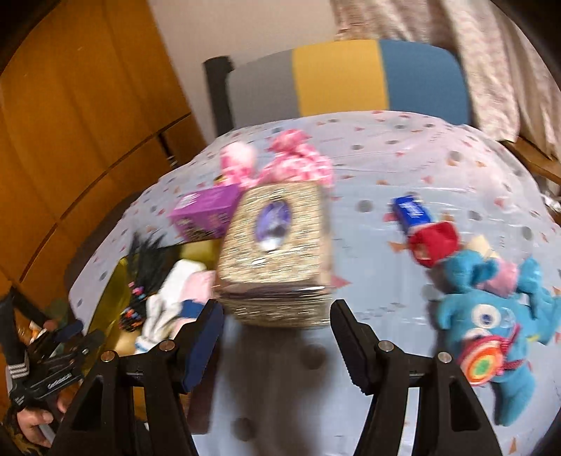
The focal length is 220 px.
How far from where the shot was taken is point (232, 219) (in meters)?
0.251

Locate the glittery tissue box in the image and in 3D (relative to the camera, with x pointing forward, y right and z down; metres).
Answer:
(277, 256), at (0.197, 0.001, 0.010)

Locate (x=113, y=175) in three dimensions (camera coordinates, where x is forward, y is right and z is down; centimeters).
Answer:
(85.6, -85.9, -36.5)

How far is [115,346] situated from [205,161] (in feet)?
2.069

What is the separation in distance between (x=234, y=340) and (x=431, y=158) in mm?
536

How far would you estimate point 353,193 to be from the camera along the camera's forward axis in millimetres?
391

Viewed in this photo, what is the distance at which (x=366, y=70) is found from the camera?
57.6 cm

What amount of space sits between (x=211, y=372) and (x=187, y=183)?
0.566 meters

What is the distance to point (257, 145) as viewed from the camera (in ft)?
2.142

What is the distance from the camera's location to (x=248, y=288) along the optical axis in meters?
0.187

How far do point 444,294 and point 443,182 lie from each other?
0.837 feet

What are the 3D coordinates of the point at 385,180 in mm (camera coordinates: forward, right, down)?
(395, 230, -134)

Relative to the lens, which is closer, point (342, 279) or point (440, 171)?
point (342, 279)

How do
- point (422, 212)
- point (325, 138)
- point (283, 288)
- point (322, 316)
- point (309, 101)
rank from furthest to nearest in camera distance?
point (309, 101)
point (325, 138)
point (422, 212)
point (322, 316)
point (283, 288)

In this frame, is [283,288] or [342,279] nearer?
[283,288]

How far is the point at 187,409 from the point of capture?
196mm

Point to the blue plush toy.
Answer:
(491, 330)

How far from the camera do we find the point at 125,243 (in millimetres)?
525

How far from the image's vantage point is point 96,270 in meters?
0.492
